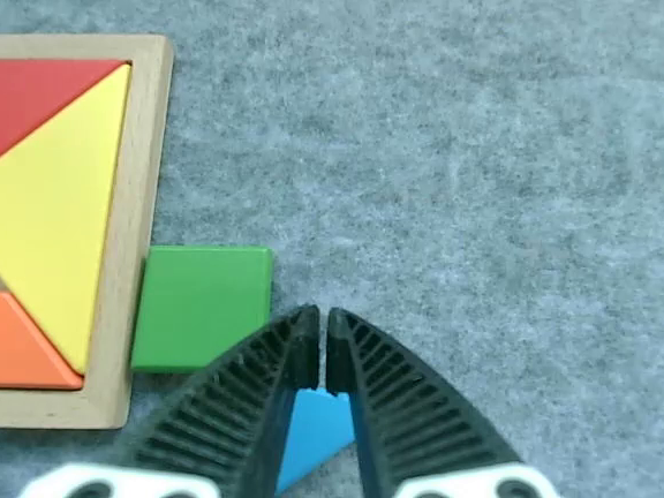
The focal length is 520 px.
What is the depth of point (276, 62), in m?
0.178
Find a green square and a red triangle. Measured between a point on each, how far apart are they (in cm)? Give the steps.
Green square: at (204, 295), depth ≈ 14.5 cm
Red triangle: at (17, 95), depth ≈ 16.3 cm
Offset across the image ≈ 8.8 cm
Depth offset = 16.3 - 14.5 = 1.8 cm
Distance = √(offset across the image² + depth offset²) = √(8.8² + 1.8²) = 9.0 cm
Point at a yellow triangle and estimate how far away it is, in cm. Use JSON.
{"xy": [40, 201], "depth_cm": 15.2}
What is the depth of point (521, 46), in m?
0.180
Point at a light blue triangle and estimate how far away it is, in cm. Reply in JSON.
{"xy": [322, 429], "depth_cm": 13.6}
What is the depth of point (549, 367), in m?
0.148
